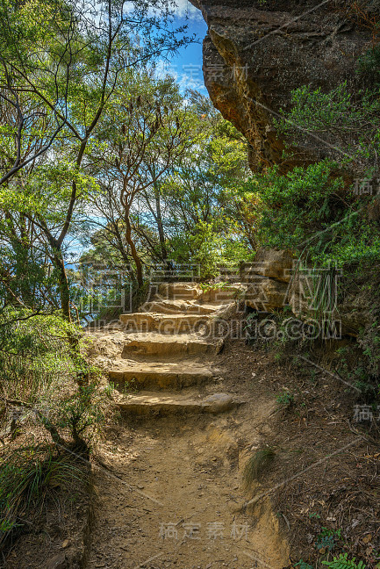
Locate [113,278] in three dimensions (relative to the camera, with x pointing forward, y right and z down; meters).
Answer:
(9.00, -1.99, -0.14)

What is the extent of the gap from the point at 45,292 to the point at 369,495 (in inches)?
126

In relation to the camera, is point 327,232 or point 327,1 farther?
point 327,1

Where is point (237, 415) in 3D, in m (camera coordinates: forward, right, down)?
(4.24, 0.61, 1.68)

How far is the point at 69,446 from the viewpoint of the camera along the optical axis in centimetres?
334

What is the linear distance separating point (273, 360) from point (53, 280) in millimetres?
3224

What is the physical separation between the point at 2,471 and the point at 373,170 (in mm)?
4297

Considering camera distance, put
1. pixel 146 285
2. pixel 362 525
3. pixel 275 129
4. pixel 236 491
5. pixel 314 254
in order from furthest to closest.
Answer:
1. pixel 146 285
2. pixel 275 129
3. pixel 314 254
4. pixel 236 491
5. pixel 362 525

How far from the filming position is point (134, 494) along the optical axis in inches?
132

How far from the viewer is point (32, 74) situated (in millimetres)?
4454

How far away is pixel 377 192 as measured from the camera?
10.9 ft

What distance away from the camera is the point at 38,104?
5438 mm

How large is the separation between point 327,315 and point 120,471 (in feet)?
9.34

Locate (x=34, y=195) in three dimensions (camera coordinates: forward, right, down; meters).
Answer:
(3.70, -1.64, -0.94)

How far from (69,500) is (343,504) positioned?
2.19 m

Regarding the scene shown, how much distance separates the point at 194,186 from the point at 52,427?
7848 millimetres

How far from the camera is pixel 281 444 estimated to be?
11.0 feet

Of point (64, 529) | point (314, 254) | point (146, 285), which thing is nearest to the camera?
point (64, 529)

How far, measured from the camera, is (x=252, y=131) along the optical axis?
17.4ft

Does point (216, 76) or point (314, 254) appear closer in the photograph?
point (314, 254)

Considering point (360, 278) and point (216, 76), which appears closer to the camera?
point (360, 278)

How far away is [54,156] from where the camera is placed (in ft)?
20.8

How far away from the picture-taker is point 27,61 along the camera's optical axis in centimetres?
416
